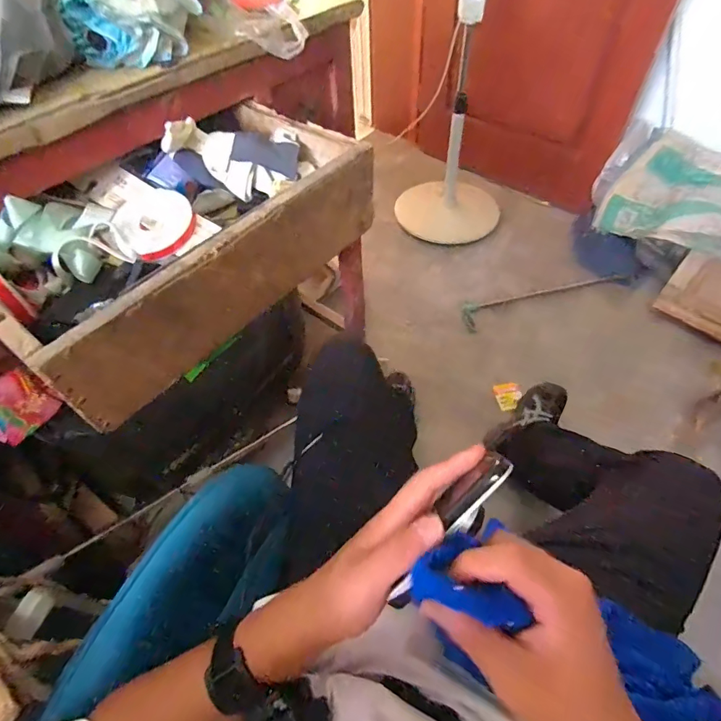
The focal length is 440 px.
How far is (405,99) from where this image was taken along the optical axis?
181.6 cm

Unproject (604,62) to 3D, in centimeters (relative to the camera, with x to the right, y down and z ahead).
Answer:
(71.7, -87.7, 129.4)

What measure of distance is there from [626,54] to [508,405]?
41.99 inches

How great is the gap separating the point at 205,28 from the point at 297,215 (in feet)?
0.96

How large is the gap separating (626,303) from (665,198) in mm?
328

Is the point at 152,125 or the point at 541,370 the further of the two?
the point at 541,370

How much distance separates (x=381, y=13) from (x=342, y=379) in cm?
151.0

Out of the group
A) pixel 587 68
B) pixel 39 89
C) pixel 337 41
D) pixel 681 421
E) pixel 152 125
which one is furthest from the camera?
pixel 587 68

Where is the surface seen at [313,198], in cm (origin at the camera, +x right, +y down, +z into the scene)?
(-5.3, -18.0, 48.9)

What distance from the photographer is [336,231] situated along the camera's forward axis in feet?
1.83

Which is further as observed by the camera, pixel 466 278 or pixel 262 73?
pixel 466 278

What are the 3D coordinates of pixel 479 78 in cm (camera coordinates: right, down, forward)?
(40.0, -95.0, 147.7)

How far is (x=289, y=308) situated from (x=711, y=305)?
1139 mm

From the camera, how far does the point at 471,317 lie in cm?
132.4

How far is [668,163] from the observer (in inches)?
53.64

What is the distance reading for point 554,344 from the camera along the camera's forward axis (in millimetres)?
1410

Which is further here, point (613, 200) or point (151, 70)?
point (613, 200)

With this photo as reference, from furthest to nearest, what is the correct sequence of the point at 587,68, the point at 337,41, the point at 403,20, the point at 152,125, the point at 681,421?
the point at 403,20
the point at 587,68
the point at 681,421
the point at 337,41
the point at 152,125

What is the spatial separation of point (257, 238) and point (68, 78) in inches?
10.72

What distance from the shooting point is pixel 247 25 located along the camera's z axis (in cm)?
53.9

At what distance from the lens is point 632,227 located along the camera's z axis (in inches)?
51.91

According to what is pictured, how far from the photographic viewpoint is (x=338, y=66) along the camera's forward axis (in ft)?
2.22

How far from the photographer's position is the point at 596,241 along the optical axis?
1.48 metres
